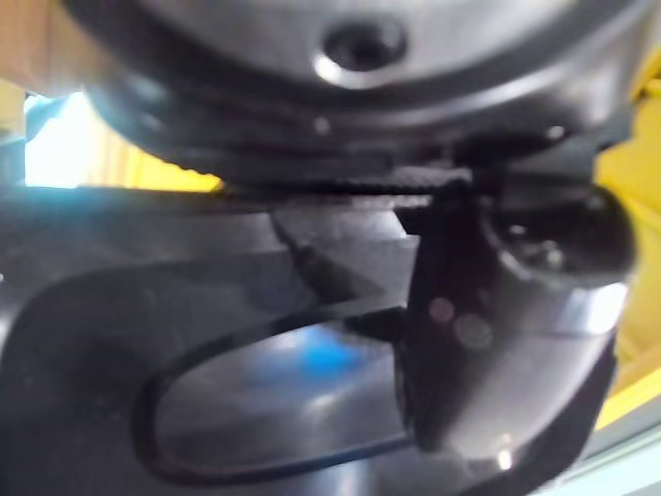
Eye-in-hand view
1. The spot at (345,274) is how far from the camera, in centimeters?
Estimated at 8.7 centimeters.
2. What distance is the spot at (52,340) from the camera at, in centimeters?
I'd say 7.0 centimeters.
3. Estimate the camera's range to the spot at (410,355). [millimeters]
The camera is 72 millimeters from the spot at (410,355).
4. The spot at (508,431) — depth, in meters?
It's roughly 0.066 meters from the lens.
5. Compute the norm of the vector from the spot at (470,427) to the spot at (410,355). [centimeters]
Estimated: 2.0 centimeters.
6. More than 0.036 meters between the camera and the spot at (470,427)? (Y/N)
Y.
